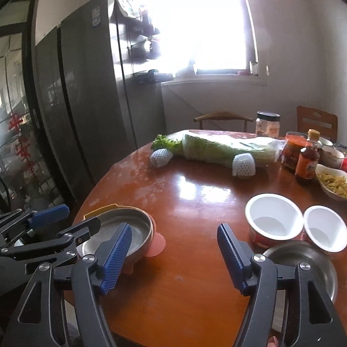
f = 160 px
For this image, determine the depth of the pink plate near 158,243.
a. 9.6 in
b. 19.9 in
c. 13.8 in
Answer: a. 9.6 in
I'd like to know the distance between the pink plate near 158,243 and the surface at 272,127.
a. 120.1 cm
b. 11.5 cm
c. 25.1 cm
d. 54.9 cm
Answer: d. 54.9 cm
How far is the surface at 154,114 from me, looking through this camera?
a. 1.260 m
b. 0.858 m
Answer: a. 1.260 m
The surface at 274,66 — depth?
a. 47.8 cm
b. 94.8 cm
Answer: b. 94.8 cm
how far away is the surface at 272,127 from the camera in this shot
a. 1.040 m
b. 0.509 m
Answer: b. 0.509 m
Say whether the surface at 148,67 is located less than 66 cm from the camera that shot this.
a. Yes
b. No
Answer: b. No
